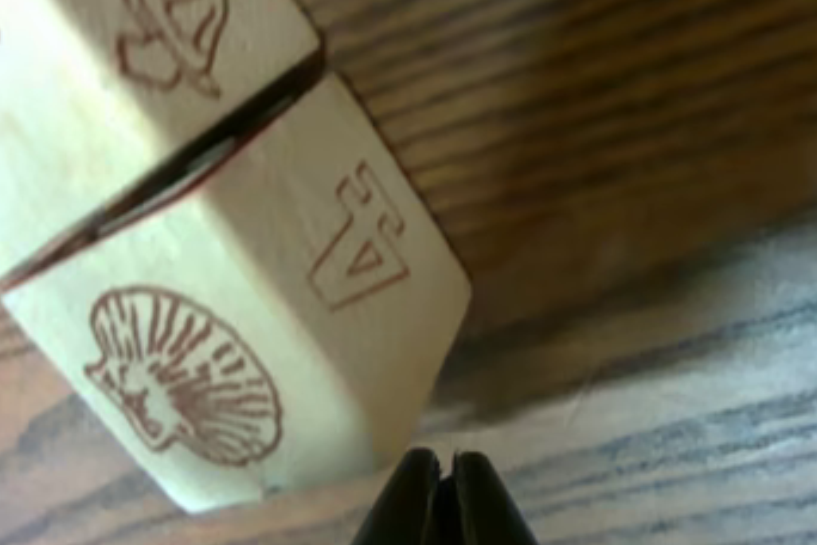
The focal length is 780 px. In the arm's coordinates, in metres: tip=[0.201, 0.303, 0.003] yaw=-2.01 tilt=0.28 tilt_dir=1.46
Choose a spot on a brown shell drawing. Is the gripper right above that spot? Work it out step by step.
Brown shell drawing: at (180, 376)
Where the gripper would land: (466, 418)
Error right in the picture ≈ -0.020 m
Error up in the picture ≈ 0.028 m
Picture right, in the arm's axes = (cos(yaw), sin(yaw)) = (cos(-2.01), sin(-2.01)) = (-0.425, -0.905)
Picture up, in the arm's axes = (-sin(yaw), cos(yaw)) = (0.905, -0.425)
Move = error right * picture right + error up * picture up = -0.020 * (-0.425, -0.905) + 0.028 * (0.905, -0.425) = (0.034, 0.006) m
New position = tip + move = (0.201, 0.303) + (0.034, 0.006) = (0.235, 0.309) m
Distance to move = sqrt(0.034^2 + 0.006^2) = 0.035 m
Lined up (within 0.02 m)? 0.035 >= 0.02, so no
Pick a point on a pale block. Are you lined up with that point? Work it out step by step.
Pale block: at (244, 328)
Where the gripper would land: (466, 418)
Error right in the picture ≈ -0.013 m
Error up in the picture ≈ 0.035 m
Picture right, in the arm's axes = (cos(yaw), sin(yaw)) = (cos(-2.01), sin(-2.01)) = (-0.425, -0.905)
Picture up, in the arm's axes = (-sin(yaw), cos(yaw)) = (0.905, -0.425)
Move = error right * picture right + error up * picture up = -0.013 * (-0.425, -0.905) + 0.035 * (0.905, -0.425) = (0.037, -0.003) m
New position = tip + move = (0.201, 0.303) + (0.037, -0.003) = (0.238, 0.300) m
Distance to move = sqrt(0.037^2 + (-0.003)^2) = 0.037 m
Lined up (within 0.02 m)? 0.037 >= 0.02, so no
